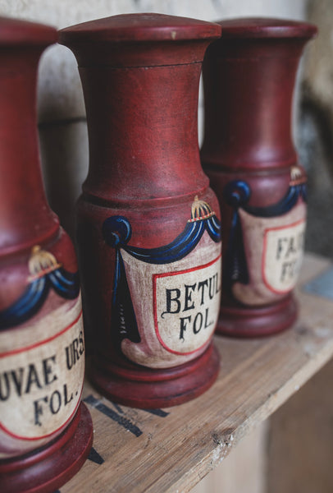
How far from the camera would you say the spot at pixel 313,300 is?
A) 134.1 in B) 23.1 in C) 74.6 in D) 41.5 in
B
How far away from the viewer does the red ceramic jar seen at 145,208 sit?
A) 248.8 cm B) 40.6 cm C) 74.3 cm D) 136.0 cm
B
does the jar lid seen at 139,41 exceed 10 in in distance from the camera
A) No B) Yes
B
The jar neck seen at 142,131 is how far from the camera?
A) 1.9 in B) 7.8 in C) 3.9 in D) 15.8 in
D
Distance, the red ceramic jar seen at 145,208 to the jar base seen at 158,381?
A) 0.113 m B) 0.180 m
A
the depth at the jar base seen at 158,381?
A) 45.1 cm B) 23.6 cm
A
